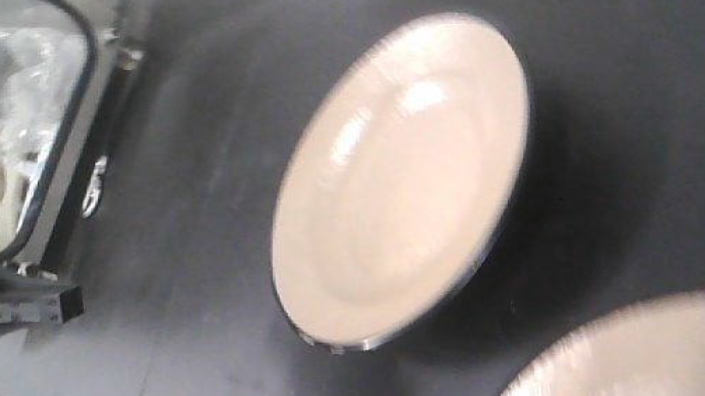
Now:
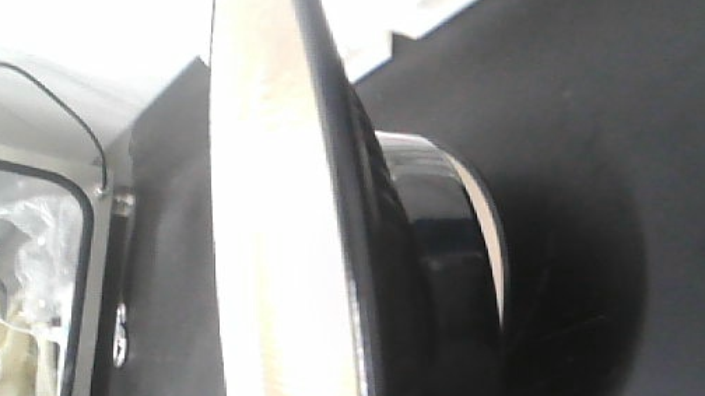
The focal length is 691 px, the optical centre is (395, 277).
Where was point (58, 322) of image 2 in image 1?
[34, 157]
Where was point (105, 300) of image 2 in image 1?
[88, 147]
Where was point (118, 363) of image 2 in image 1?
[86, 212]
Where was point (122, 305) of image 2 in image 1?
[104, 157]
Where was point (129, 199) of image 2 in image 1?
[136, 54]
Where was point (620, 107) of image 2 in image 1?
[679, 25]
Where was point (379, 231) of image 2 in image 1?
moved
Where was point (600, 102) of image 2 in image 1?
[659, 18]
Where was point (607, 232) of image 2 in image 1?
[633, 144]
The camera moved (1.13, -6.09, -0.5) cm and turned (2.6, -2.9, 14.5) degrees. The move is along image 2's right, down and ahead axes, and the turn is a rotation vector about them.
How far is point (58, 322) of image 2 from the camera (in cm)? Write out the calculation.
Match in image 1: (34, 157)
Lens distortion: small
Without the rotation = (34, 157) rotated by (-2.6, 2.9, -14.5) degrees = (64, 278)
Disparity in y = 278 - 322 = -44 px
Pixels from centre = 278 - 277 = 1 px
Depth = (focal length × move down - pixels from centre × move ahead) / disparity = (691 × (-6.09) - 1 × (-0.5)) / (-44) = (-4208.19 - (-0.5)) / (-44) = -4207.69 / (-44) = 95.6 cm
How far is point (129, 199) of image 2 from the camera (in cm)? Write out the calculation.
Match in image 1: (136, 54)
Lens distortion: small
Without the rotation = (136, 54) rotated by (-2.6, 2.9, -14.5) degrees = (136, 157)
Disparity in y = 157 - 199 = -42 px
Pixels from centre = 157 - 277 = -120 px
Depth = (focal length × move down - pixels from centre × move ahead) / disparity = (691 × (-6.09) - (-120) × (-0.5)) / (-42) = (-4208.19 - 60) / (-42) = -4268.19 / (-42) = 101.6 cm
